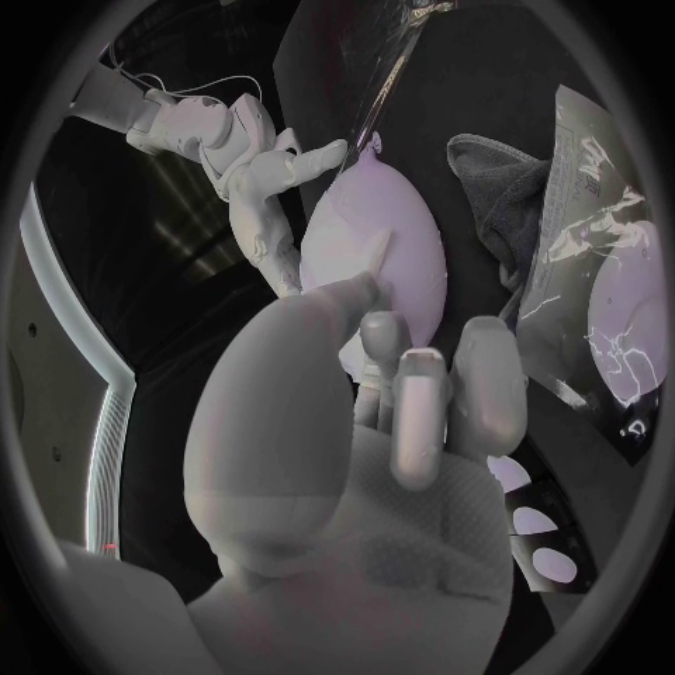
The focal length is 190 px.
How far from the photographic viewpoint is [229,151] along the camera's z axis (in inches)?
6.99

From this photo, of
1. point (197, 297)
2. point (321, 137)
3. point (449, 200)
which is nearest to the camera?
point (449, 200)

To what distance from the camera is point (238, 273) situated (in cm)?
114.1

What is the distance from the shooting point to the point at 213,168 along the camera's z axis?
0.609ft

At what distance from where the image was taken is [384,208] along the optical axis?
0.130 meters

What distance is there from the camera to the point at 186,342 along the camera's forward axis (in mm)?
1046

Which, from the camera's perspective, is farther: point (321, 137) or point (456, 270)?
point (321, 137)

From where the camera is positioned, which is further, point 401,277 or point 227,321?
point 227,321

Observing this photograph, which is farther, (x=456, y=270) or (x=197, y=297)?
(x=197, y=297)

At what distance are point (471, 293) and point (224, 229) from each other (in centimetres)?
122.6

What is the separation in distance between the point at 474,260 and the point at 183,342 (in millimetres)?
1487

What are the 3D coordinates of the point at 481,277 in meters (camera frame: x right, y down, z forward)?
(0.137, -0.047, 0.150)

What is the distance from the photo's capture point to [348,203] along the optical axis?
0.134 m

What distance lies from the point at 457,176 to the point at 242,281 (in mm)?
1327

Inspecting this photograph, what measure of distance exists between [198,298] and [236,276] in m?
0.300

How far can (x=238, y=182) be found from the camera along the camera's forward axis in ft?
0.581

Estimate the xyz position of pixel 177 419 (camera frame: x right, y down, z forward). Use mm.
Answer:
(-885, 355, 787)

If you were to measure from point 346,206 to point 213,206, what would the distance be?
1123 millimetres

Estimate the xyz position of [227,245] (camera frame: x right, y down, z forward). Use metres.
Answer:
(-0.694, -0.462, 1.005)

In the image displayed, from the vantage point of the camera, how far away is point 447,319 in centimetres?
21.2

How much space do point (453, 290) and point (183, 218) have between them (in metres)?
1.266

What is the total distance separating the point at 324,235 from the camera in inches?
5.70

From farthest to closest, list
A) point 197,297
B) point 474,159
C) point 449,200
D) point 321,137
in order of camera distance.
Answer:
point 197,297 > point 321,137 > point 449,200 > point 474,159
